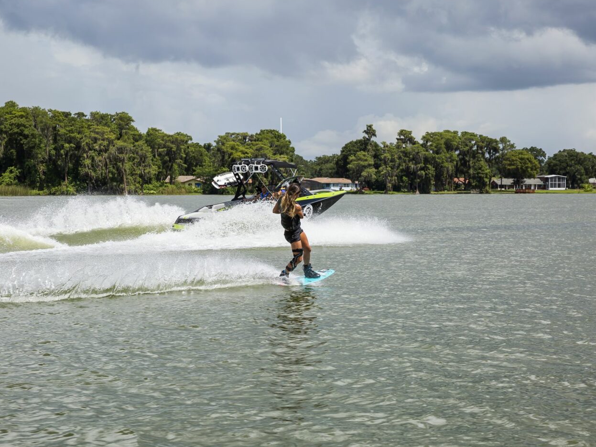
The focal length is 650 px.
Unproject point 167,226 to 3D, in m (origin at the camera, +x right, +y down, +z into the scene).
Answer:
(-6.63, 0.17, 32.82)

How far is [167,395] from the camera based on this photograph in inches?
271

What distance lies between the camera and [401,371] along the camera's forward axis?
786 centimetres

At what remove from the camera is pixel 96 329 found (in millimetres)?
10035

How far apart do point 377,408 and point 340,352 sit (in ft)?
7.03

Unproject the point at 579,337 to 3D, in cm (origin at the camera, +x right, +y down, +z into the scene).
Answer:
(414, 167, 978)

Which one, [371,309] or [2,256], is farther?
[2,256]

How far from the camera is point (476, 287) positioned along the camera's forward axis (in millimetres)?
14689

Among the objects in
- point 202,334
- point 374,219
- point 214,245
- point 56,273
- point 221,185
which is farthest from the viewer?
point 374,219

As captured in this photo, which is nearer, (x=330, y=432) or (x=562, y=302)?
(x=330, y=432)

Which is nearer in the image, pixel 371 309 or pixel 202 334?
pixel 202 334

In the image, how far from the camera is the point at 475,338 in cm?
964

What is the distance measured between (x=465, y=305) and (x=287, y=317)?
3561 millimetres

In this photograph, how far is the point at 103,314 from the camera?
1124cm

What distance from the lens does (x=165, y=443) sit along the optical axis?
5.65 meters

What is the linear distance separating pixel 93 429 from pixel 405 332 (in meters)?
5.31

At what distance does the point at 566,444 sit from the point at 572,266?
1439 centimetres

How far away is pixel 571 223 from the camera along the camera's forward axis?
43817 millimetres

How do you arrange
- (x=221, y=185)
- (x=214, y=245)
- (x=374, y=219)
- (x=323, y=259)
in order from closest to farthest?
(x=323, y=259) → (x=214, y=245) → (x=221, y=185) → (x=374, y=219)

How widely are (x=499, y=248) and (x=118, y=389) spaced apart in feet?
66.1

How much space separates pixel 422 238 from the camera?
2887 cm

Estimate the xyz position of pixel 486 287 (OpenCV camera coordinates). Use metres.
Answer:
(4.17, 1.42, 14.63)

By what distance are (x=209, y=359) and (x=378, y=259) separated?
39.4ft
